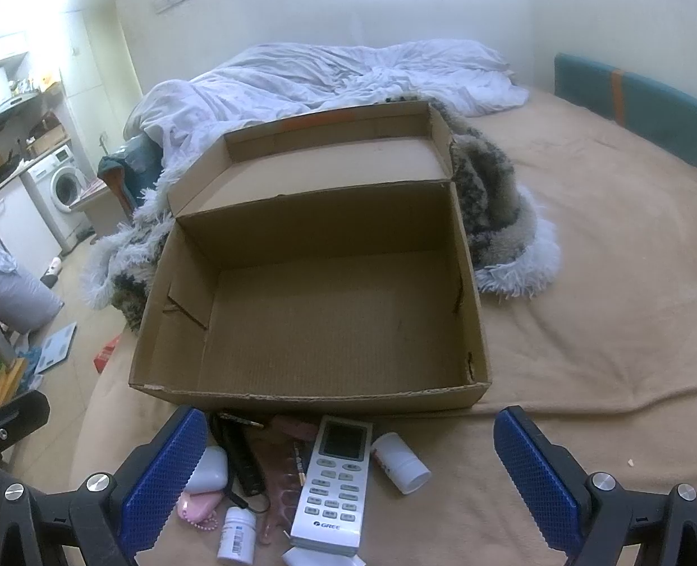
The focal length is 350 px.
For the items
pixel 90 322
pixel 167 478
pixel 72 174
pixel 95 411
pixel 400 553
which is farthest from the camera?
pixel 72 174

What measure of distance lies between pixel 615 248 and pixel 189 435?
1.757 ft

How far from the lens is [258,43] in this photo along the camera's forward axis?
54.45 inches

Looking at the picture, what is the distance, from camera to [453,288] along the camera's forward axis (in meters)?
0.328

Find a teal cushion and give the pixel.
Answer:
(641, 107)

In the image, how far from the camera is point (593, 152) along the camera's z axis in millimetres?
674

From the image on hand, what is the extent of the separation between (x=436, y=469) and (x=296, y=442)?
0.122 m

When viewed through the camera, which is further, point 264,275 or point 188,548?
point 264,275

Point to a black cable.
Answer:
(244, 460)

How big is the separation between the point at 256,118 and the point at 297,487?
3.074ft

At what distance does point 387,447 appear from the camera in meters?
0.242

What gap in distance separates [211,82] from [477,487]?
1500 mm

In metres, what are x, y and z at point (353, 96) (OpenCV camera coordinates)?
(0.013, -0.600, 0.994)

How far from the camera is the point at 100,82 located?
2.376 metres

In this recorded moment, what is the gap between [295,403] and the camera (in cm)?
23.7

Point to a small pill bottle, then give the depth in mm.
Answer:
(238, 537), 192 mm

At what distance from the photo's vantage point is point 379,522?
21.0 centimetres

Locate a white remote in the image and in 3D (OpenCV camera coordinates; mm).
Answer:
(334, 483), at (-10, 138, 210)

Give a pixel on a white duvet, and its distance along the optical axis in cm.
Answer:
(331,80), 131.0 cm

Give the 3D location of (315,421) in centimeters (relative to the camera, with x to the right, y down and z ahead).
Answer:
(-2.8, 11.7, 27.7)

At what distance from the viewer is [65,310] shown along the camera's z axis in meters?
1.463

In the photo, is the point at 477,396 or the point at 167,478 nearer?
the point at 167,478
